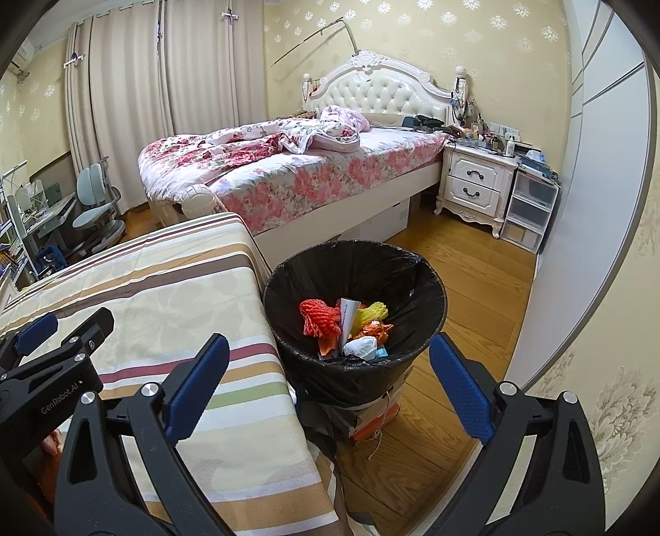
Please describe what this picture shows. A wide-angle view of a bedroom shows dark gripper jaws with blue pads near a striped cloth and a black-lined container of colourful items, with a floral-covered bed, a nightstand and a desk chair beyond.
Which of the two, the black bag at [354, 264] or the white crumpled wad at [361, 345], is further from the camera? black bag
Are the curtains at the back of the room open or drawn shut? The curtains are drawn shut.
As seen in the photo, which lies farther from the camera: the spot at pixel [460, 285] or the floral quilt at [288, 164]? spot at pixel [460, 285]
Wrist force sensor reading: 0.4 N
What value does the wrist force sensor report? The wrist force sensor reports 0.4 N.
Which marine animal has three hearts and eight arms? The octopus
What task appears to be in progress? Putting items into a lined bin
